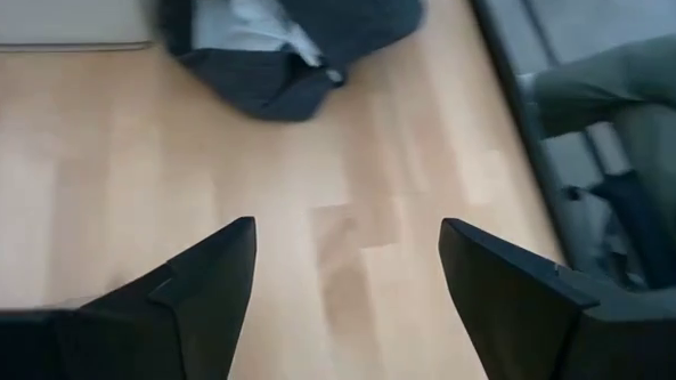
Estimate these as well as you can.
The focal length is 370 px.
Seen from the wrist camera, the white cloth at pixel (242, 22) is offset from the fingertips by 3.3 in left.
The remaining forward travel before the fingers are even with the white cloth is 12.1 in.
Judging by the wrist camera, the tool tip reaches alignment with the white cloth by moving up.
